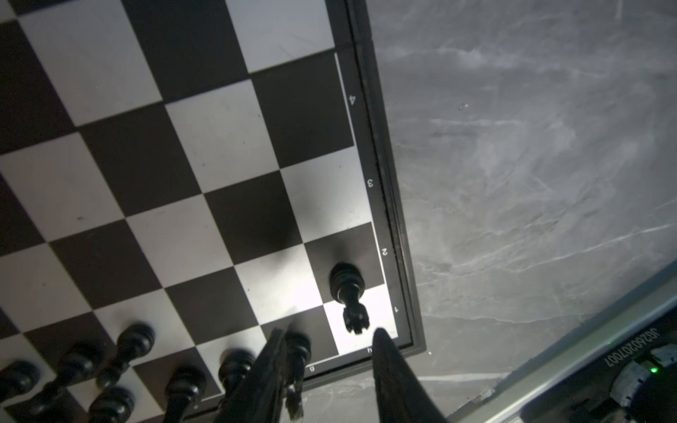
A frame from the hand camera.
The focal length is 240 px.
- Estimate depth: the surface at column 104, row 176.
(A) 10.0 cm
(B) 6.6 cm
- (A)
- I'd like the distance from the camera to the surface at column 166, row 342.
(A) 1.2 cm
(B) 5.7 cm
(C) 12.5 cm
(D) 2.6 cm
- (C)
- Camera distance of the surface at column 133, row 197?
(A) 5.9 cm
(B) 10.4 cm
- (B)
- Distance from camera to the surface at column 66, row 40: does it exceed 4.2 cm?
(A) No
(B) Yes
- (B)
